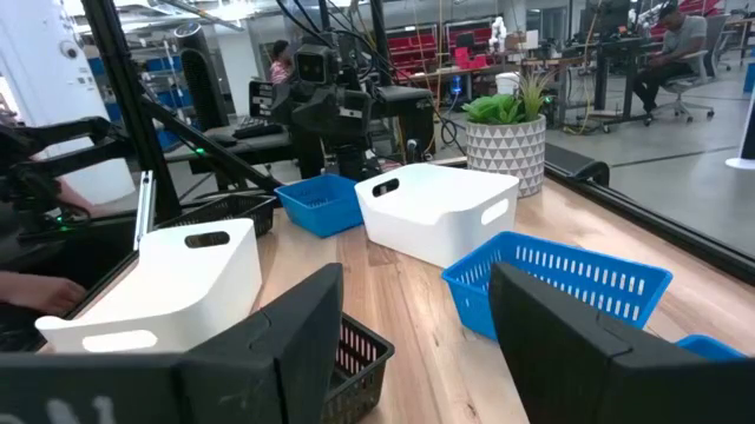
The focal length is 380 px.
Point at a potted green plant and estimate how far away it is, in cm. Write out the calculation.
Location: (504, 118)
Edge pixels: (466, 131), (544, 136)
Apparent size = √((544 - 466)² + (136 - 131)²) = 78 px
Actual size ≈ 12.9 cm
Distance from the camera = focal length × actual size / apparent size = 380 × 12.9 / 78 = 62.8 cm
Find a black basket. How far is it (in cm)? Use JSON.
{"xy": [366, 349], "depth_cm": 28.8}
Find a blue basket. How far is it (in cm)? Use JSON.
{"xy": [617, 284], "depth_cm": 33.1}
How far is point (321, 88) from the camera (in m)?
0.550
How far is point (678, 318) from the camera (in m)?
0.325
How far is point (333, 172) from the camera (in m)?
0.779
